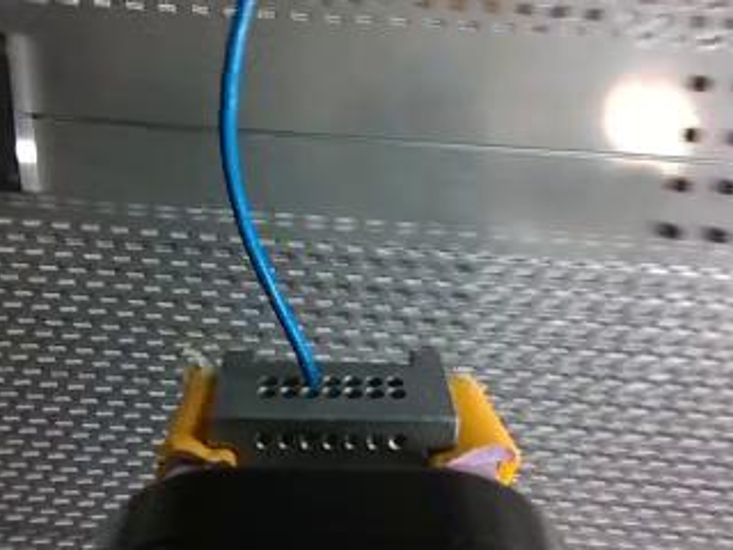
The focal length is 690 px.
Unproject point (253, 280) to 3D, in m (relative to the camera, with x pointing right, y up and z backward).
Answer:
(-0.076, -0.004, -0.457)

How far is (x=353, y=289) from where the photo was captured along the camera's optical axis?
0.460m

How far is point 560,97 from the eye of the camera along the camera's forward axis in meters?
0.428

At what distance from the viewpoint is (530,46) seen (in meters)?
0.420

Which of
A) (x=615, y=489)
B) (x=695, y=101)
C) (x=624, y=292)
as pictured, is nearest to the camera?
(x=695, y=101)

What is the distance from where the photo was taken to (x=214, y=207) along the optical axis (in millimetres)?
443

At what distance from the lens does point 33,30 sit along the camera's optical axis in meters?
0.413

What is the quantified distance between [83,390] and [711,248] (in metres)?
0.433

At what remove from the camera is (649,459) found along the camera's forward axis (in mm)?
496

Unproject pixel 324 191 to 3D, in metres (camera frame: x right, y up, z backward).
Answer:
(-0.027, 0.054, -0.442)

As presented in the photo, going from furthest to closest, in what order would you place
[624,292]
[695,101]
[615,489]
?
[615,489], [624,292], [695,101]

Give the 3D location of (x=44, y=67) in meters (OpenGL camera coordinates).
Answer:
(-0.198, 0.128, -0.419)

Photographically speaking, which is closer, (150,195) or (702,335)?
(150,195)

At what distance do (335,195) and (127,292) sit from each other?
0.156 meters

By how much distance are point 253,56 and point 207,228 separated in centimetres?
11.1

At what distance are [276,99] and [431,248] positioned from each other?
0.137 m

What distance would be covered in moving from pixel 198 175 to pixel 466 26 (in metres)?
0.187

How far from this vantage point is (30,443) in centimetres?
49.8

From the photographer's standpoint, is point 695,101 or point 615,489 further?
point 615,489

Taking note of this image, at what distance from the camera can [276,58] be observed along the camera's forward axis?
0.419 meters

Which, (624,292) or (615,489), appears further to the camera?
(615,489)

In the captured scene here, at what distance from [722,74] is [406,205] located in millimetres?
199

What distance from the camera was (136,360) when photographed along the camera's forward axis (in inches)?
18.63
